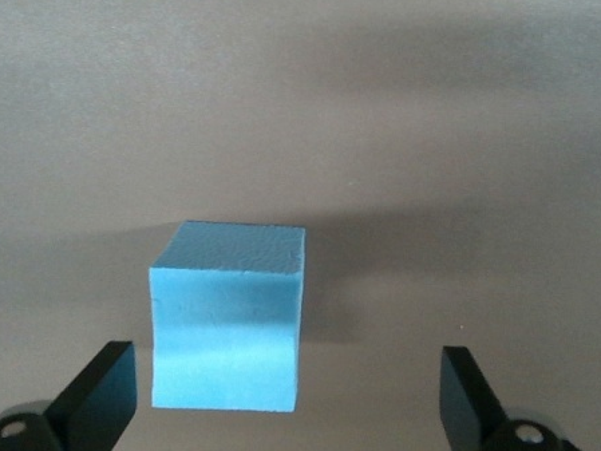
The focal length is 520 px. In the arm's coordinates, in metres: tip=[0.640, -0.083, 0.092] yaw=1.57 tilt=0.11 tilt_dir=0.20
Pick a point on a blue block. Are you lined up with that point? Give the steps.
Blue block: at (224, 323)
Spot straight below the gripper: (292, 324)
Offset right in the picture ≈ -0.026 m
Offset up in the picture ≈ 0.001 m
Picture right, in the arm's axes = (cos(yaw), sin(yaw)) = (cos(1.57), sin(1.57)) = (0.001, 1.000)
Picture up, in the arm's axes = (-sin(yaw), cos(yaw)) = (-1.000, 0.001)
Move = offset right * picture right + offset up * picture up = -0.026 * (0.001, 1.000) + 0.001 * (-1.000, 0.001) = (-0.001, -0.026) m
Target = tip + move = (0.640, -0.083) + (-0.001, -0.026) = (0.639, -0.109) m
Distance to move = sqrt((-0.001)^2 + (-0.026)^2) = 0.026 m
Lined up (within 0.02 m)? 0.026 >= 0.02, so no
